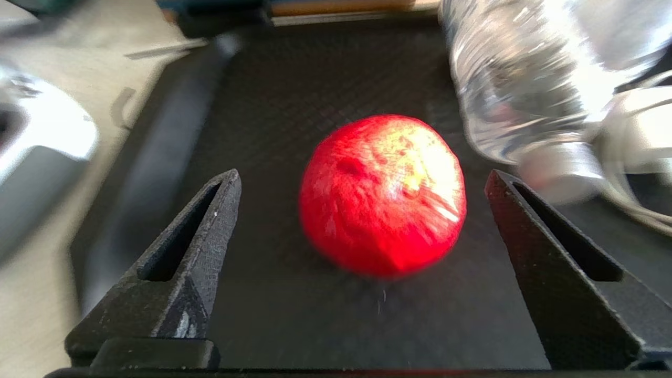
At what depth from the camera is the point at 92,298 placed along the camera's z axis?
208 mm

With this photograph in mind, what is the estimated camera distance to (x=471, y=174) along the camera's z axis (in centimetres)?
25.0

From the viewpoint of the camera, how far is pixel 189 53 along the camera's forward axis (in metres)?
0.348

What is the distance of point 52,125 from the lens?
26.2 cm

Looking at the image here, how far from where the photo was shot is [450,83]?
303mm
